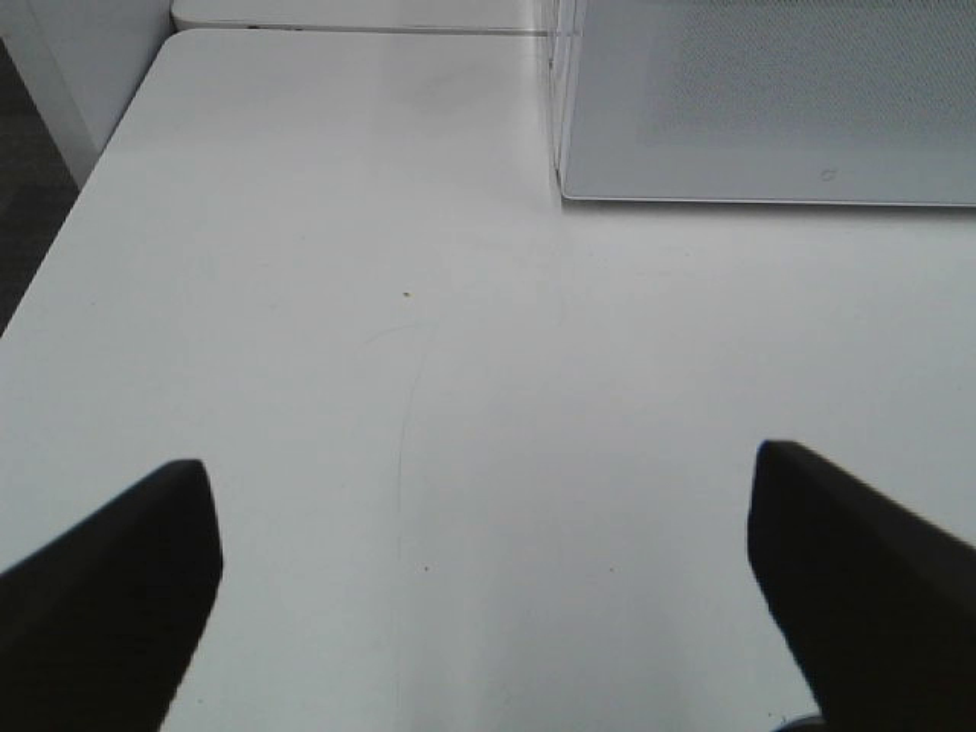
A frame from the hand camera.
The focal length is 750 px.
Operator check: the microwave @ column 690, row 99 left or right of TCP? Right
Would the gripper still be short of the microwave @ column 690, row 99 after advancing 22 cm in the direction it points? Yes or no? Yes
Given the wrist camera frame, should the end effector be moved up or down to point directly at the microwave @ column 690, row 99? Up
